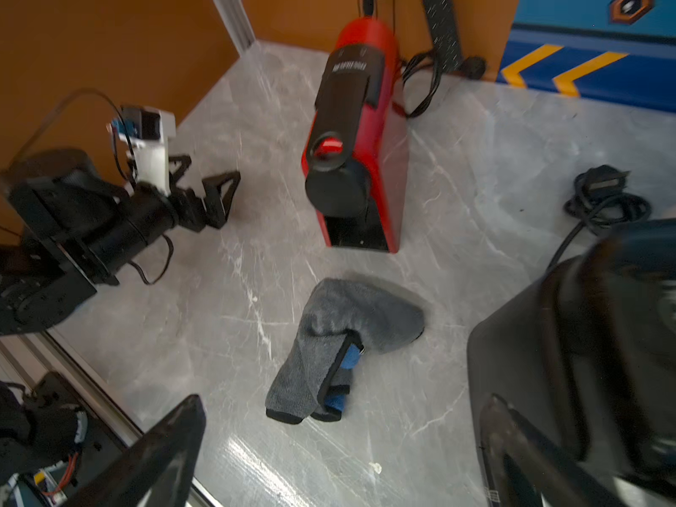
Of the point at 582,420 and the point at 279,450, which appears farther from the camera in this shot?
the point at 279,450

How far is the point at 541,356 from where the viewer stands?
0.16 metres

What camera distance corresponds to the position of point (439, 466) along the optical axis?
0.986 ft

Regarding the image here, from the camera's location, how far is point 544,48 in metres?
0.44

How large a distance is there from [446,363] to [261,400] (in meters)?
0.23

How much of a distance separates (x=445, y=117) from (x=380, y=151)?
29.6 centimetres

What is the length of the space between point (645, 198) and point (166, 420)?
543mm

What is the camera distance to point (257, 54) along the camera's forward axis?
2.276 feet

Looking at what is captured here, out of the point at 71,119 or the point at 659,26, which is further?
the point at 71,119

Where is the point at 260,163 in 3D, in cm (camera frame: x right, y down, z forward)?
(-14.7, -16.0, 54.1)

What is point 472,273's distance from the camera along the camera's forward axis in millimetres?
372

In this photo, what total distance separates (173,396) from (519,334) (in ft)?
1.39

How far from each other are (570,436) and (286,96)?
2.144 feet

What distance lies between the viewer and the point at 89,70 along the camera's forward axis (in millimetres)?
516

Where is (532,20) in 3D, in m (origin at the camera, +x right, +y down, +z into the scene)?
(0.299, -0.333, 0.424)

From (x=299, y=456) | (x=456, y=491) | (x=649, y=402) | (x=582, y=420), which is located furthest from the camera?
(x=299, y=456)

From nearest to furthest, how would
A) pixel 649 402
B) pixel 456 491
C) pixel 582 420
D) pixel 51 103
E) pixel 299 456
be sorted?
pixel 649 402 → pixel 582 420 → pixel 456 491 → pixel 299 456 → pixel 51 103

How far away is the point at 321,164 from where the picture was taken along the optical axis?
0.831ft

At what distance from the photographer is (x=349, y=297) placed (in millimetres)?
328

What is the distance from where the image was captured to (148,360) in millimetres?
425

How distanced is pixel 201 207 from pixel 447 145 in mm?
393

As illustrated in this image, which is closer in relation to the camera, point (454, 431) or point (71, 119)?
point (454, 431)

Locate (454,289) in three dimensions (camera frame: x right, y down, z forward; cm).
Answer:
(15.3, 4.3, 36.9)
